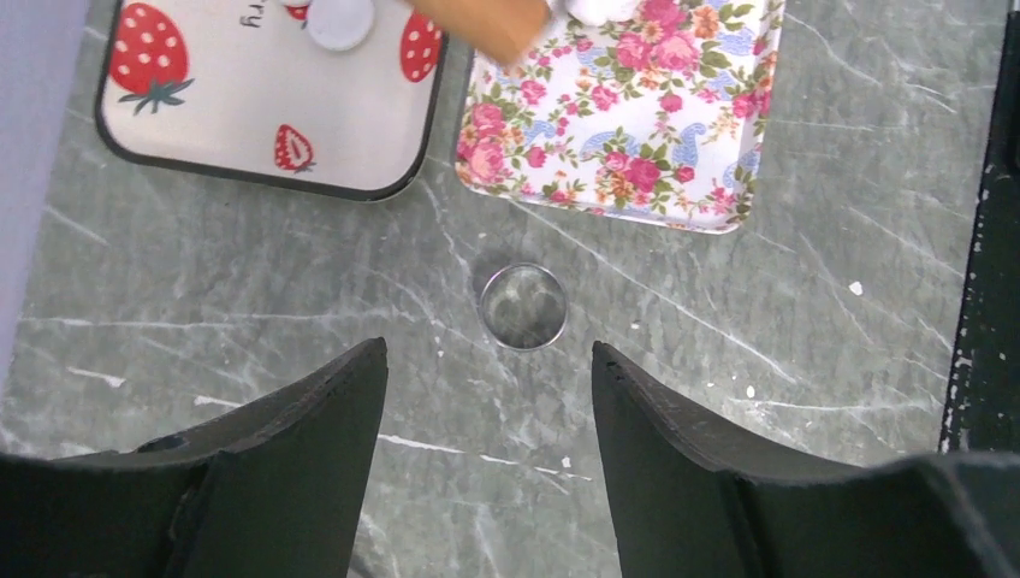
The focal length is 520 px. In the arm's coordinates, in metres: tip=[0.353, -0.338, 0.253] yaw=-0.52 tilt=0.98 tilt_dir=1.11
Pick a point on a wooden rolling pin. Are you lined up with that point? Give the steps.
Wooden rolling pin: pixel (500, 24)
Spot straight below the gripper: (527, 346)
Error right in the image ≈ -0.001 m
Error up in the image ≈ 0.116 m
Image right, in the arm's axes = (cos(yaw), sin(yaw)) = (cos(-0.52), sin(-0.52)) = (0.868, -0.497)
Image up, in the arm's axes = (-sin(yaw), cos(yaw)) = (0.497, 0.868)
Move = error right × image right + error up × image up = -0.001 × (0.868, -0.497) + 0.116 × (0.497, 0.868) = (0.057, 0.101) m
New position = tip + move = (0.353, -0.338) + (0.057, 0.101) = (0.410, -0.237) m
Distance to move = √(0.057² + 0.101²) = 0.116 m
Lined up (within 0.02 m)? 0.116 ≥ 0.02, so no
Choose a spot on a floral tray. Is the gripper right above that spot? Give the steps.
Floral tray: pixel (610, 129)
Spot straight below the gripper: (527, 346)
Error right in the image ≈ 0.060 m
Error up in the image ≈ 0.162 m
Image right, in the arm's axes = (cos(yaw), sin(yaw)) = (cos(-0.52), sin(-0.52)) = (0.868, -0.497)
Image up, in the arm's axes = (-sin(yaw), cos(yaw)) = (0.497, 0.868)
Move = error right × image right + error up × image up = 0.060 × (0.868, -0.497) + 0.162 × (0.497, 0.868) = (0.133, 0.111) m
New position = tip + move = (0.353, -0.338) + (0.133, 0.111) = (0.486, -0.227) m
Distance to move = √(0.133² + 0.111²) = 0.173 m
Lined up (within 0.02 m)? 0.173 ≥ 0.02, so no
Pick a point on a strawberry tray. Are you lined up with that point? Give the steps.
Strawberry tray: pixel (231, 101)
Spot straight below the gripper: (527, 346)
Error right in the image ≈ -0.235 m
Error up in the image ≈ 0.188 m
Image right, in the arm's axes = (cos(yaw), sin(yaw)) = (cos(-0.52), sin(-0.52)) = (0.868, -0.497)
Image up, in the arm's axes = (-sin(yaw), cos(yaw)) = (0.497, 0.868)
Move = error right × image right + error up × image up = -0.235 × (0.868, -0.497) + 0.188 × (0.497, 0.868) = (-0.111, 0.280) m
New position = tip + move = (0.353, -0.338) + (-0.111, 0.280) = (0.242, -0.058) m
Distance to move = √((-0.111)² + 0.280²) = 0.301 m
Lined up (within 0.02 m)? 0.301 ≥ 0.02, so no
